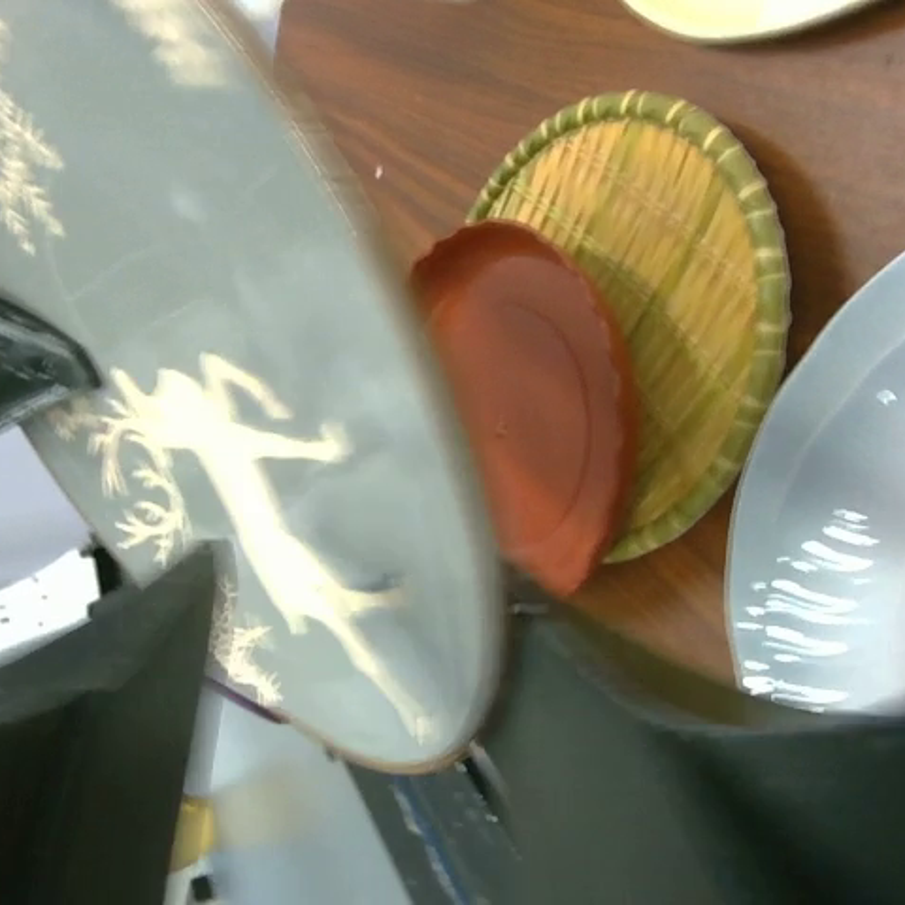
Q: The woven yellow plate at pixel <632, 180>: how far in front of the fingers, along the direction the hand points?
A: That'd be 170 millimeters.
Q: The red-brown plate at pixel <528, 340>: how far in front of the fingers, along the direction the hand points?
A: That'd be 157 millimeters.
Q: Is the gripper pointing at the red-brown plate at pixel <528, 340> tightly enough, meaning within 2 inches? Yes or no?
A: no
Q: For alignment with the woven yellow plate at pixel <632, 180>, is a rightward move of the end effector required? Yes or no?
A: yes
